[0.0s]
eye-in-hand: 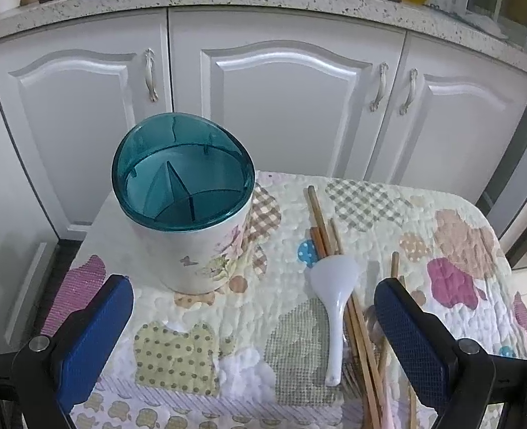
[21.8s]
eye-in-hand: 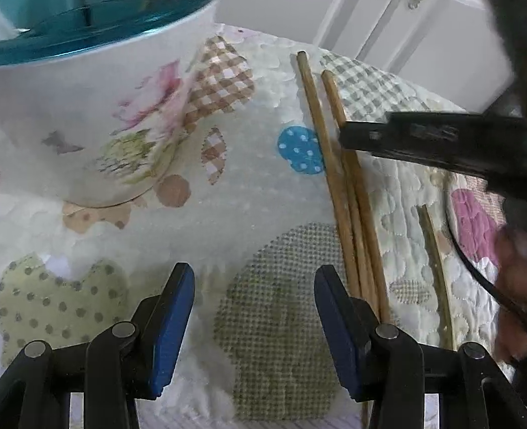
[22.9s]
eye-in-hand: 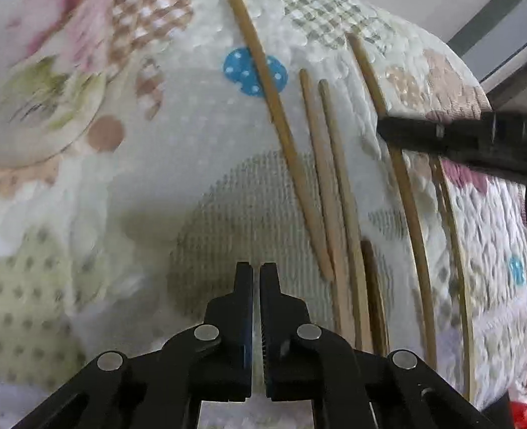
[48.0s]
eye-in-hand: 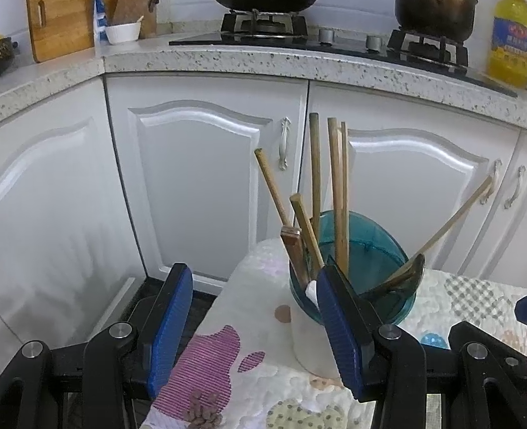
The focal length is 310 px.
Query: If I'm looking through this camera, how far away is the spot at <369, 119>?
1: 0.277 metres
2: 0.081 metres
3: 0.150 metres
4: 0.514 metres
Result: 4: 0.514 metres
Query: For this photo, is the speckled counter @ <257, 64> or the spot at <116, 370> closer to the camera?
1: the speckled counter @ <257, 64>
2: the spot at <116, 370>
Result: 2: the spot at <116, 370>
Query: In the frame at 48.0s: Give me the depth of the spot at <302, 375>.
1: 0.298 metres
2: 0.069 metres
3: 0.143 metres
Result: 1: 0.298 metres
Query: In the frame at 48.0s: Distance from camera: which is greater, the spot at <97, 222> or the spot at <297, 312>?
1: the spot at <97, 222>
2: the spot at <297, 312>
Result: 1: the spot at <97, 222>
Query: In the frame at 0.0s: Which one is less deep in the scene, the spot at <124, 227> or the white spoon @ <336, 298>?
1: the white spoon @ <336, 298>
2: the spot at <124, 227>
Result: 1: the white spoon @ <336, 298>
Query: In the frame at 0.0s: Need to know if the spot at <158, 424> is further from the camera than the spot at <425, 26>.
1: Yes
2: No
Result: 2: No
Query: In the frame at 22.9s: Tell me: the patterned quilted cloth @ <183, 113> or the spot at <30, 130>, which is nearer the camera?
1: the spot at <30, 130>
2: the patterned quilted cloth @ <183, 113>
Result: 1: the spot at <30, 130>
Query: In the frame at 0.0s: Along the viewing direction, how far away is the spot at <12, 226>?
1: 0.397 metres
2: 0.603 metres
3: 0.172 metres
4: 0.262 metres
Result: 2: 0.603 metres
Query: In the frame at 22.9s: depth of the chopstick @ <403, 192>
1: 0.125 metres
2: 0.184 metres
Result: 2: 0.184 metres
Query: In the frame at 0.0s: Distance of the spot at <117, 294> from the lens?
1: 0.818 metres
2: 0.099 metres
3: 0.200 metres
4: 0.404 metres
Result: 2: 0.099 metres
